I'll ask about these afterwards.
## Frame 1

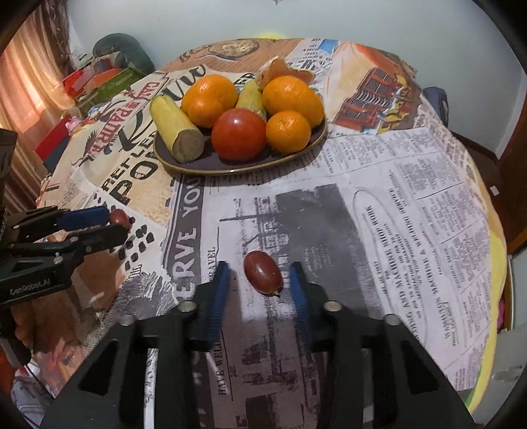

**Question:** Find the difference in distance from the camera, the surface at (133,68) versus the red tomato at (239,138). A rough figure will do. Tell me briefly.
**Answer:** Something like 83cm.

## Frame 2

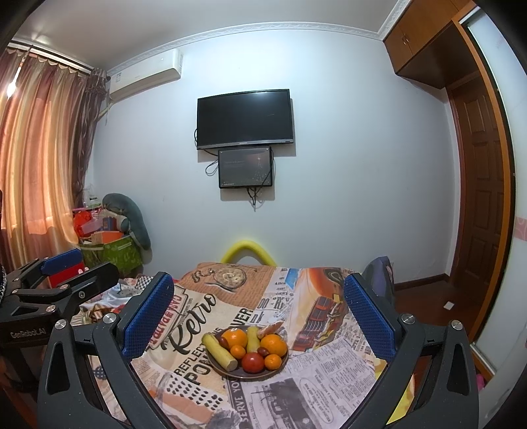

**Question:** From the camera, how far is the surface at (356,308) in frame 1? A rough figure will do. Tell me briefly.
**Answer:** Roughly 11cm from the viewpoint.

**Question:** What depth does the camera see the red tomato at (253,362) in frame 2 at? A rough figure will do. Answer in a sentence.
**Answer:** I'd estimate 35cm.

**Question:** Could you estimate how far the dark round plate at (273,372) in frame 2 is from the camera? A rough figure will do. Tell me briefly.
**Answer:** Depth: 35cm.

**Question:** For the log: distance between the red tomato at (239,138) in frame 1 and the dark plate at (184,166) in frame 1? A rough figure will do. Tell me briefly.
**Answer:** Straight line: 6cm.

